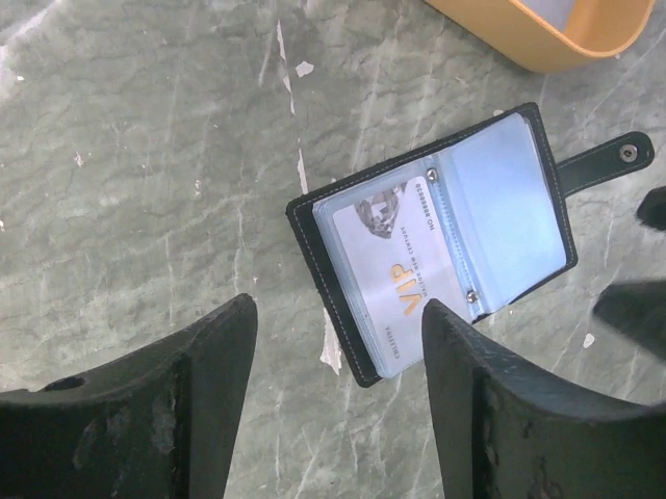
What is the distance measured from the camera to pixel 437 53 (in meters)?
0.232

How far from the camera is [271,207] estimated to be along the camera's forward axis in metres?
0.214

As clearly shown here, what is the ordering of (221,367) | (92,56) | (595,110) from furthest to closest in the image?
(595,110) > (92,56) > (221,367)

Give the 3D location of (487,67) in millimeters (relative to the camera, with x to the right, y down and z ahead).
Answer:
(85, -100, 242)

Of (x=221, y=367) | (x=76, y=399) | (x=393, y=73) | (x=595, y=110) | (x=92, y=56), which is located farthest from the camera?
(x=595, y=110)

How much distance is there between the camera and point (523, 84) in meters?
0.250

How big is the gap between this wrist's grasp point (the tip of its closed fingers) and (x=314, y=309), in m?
0.078

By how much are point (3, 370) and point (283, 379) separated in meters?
0.117

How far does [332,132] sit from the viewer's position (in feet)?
0.720

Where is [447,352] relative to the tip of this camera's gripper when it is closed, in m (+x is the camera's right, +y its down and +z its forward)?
(0.025, 0.005, -0.047)

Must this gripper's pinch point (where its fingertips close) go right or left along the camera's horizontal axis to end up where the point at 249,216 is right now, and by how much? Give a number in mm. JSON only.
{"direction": "left", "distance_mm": 41}

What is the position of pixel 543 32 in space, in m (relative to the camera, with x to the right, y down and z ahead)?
(0.099, -0.101, 0.204)

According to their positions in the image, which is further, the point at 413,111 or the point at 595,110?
the point at 595,110

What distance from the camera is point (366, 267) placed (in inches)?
8.53

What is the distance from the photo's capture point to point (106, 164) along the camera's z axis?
7.56 inches

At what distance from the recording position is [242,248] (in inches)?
8.36

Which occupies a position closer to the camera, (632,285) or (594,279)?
(632,285)

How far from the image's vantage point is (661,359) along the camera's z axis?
0.370ft

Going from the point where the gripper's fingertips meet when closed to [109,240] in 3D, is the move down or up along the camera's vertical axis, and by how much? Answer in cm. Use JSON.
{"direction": "up", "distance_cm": 2.2}

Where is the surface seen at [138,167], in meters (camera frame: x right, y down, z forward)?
(-0.082, -0.035, 0.196)

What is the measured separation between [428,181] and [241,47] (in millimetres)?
108

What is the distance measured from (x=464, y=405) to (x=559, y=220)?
0.210 meters

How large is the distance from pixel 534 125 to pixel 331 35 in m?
0.124

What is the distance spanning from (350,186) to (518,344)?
0.478ft

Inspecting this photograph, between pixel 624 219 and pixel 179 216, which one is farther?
pixel 624 219

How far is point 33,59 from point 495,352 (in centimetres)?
20.0

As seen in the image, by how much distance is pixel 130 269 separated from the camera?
199 millimetres
